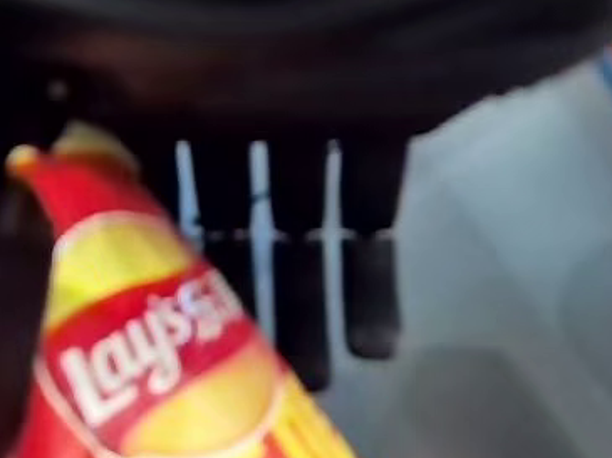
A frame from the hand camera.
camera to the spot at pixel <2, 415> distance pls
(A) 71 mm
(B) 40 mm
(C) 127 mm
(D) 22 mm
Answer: A
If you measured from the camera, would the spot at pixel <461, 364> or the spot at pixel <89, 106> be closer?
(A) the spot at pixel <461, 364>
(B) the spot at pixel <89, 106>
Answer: B
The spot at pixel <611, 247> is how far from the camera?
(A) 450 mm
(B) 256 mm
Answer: B
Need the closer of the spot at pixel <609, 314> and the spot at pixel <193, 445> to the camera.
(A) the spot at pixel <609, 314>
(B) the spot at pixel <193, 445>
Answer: B
